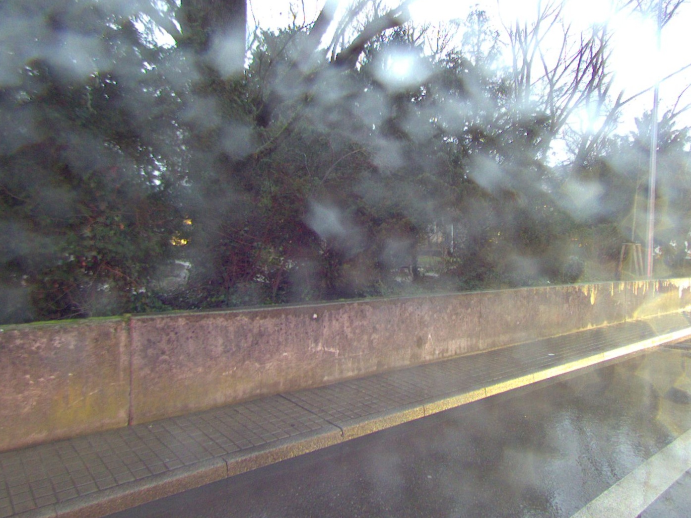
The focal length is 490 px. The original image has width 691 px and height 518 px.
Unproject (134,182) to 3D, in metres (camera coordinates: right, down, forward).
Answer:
(-2.60, -0.91, 6.09)

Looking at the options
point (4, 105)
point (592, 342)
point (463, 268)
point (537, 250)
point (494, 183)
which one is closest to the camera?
point (4, 105)

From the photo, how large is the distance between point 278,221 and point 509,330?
3718mm

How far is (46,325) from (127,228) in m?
1.79

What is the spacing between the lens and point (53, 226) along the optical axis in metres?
5.09

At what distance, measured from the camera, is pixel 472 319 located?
22.0ft

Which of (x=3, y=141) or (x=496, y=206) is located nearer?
(x=3, y=141)

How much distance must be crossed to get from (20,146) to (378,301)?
15.6 feet

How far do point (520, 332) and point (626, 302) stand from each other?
4.06 m

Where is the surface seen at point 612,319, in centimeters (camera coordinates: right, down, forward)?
(526, 114, 964)

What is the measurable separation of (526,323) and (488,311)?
3.39 feet

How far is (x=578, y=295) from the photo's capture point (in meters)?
8.70

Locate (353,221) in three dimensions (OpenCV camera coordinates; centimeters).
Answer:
(12, -52, 703)

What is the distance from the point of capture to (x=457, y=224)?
947 centimetres

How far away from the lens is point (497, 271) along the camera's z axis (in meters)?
9.31

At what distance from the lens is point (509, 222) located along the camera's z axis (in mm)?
9607

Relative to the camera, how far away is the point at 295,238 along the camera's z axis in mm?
7347

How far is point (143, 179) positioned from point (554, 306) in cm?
652

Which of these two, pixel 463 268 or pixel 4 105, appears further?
pixel 463 268

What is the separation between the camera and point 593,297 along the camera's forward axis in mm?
9069

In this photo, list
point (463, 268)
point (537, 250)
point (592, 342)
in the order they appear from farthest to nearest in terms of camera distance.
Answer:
point (537, 250), point (463, 268), point (592, 342)

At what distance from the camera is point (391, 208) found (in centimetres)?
722

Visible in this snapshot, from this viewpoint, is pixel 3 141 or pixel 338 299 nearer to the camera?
pixel 3 141
